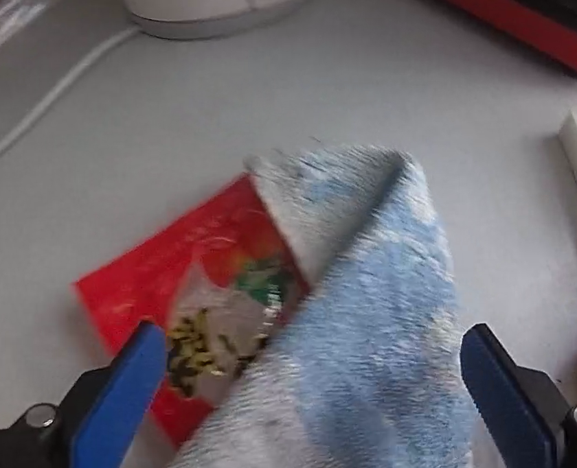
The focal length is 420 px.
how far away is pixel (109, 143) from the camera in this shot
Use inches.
8.4 inches or so.
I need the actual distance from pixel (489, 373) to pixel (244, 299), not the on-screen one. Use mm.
Estimated: 85 millimetres.
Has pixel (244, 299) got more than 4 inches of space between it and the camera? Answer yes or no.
Yes
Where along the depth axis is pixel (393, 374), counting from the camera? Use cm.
11.9 centimetres or so.
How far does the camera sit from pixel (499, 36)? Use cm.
Its depth is about 23.1 centimetres.
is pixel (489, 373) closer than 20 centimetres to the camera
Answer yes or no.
Yes
